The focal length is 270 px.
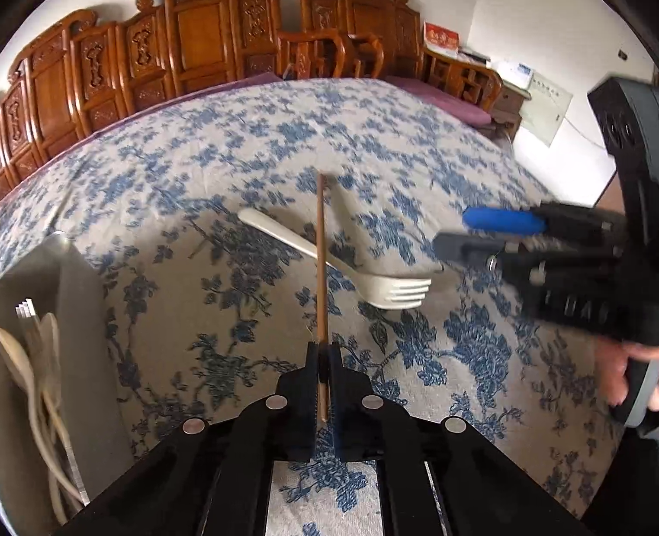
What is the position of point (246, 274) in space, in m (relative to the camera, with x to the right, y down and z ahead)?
(-0.055, 0.004, 0.171)

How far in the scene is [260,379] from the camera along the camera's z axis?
131 mm

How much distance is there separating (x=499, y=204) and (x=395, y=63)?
1.330 m

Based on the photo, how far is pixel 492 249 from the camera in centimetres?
11.5

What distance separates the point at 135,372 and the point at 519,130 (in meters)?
2.022

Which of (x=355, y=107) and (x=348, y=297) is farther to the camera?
(x=355, y=107)

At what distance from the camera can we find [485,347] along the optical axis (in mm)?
151

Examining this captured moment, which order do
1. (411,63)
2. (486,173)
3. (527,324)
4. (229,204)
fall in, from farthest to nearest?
(411,63) > (486,173) > (229,204) > (527,324)

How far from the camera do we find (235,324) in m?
0.149

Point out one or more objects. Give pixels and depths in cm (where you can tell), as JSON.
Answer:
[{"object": "thin brown chopstick", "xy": [322, 258], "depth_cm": 16.9}, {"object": "grey organizer tray", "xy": [78, 301]}, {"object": "white plastic fork", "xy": [393, 288], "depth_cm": 16.5}]

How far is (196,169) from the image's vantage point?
24.5cm

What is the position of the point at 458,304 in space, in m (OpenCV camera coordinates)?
(0.091, 0.024, 0.171)

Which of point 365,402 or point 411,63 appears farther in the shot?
point 411,63

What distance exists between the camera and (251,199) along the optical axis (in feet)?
0.713

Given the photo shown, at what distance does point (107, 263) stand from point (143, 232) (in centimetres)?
4.2

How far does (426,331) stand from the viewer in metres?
0.156

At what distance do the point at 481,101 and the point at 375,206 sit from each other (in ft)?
4.186

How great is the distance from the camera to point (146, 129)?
1.083 ft
